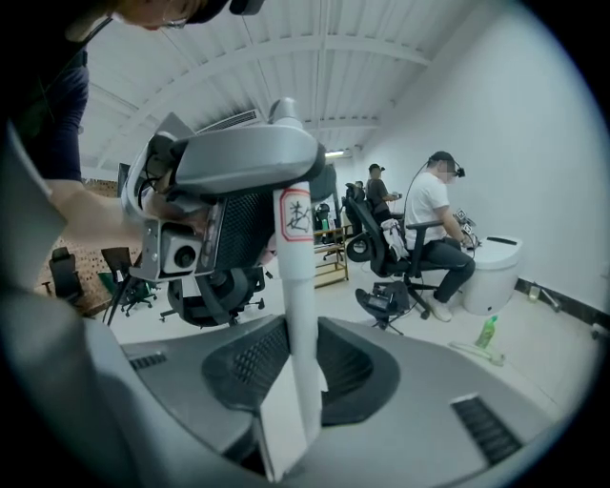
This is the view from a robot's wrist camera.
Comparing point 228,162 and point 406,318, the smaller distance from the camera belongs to point 228,162.
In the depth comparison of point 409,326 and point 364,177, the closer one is point 409,326.
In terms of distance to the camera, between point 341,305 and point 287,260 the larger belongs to point 341,305.
